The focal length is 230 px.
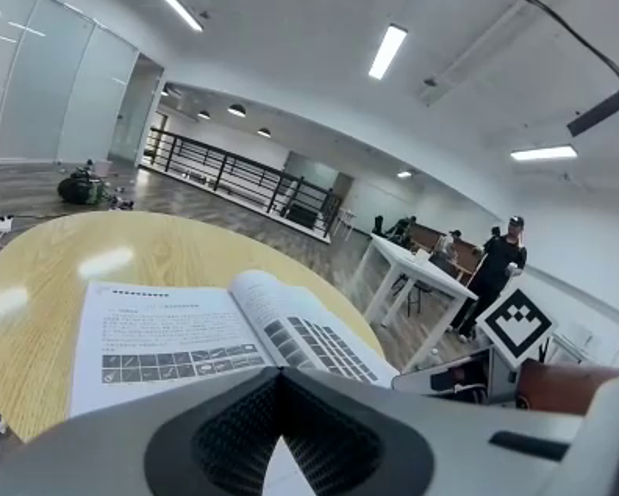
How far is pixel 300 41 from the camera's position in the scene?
365.5cm

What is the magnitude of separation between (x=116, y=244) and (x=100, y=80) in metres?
4.754

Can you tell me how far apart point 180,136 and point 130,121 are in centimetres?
113.7

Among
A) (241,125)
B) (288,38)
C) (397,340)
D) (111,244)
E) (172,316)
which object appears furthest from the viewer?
(241,125)

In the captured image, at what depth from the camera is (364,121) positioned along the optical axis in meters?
4.268

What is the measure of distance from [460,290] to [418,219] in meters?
4.409

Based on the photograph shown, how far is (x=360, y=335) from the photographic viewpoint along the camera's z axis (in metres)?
0.383

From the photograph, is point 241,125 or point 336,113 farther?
point 241,125

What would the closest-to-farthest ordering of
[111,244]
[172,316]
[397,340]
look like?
[172,316] → [111,244] → [397,340]

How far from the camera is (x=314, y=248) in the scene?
402.4 centimetres

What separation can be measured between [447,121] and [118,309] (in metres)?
5.557

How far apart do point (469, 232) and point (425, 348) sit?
5.041 meters

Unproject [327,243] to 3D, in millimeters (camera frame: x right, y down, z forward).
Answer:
(364, -96, 4775)

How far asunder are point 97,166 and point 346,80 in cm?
457.1

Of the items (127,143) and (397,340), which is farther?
(127,143)

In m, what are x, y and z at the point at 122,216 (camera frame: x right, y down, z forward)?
(-0.381, -0.069, 0.398)

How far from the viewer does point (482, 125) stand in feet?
12.748

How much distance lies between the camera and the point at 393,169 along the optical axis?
201.28 inches

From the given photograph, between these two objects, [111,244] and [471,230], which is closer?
[111,244]

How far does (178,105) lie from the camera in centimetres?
471.1

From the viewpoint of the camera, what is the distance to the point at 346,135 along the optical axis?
4.380 metres

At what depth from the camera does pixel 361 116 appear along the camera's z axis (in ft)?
13.929

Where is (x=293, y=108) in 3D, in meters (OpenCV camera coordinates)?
(-0.266, -2.717, 4.261)
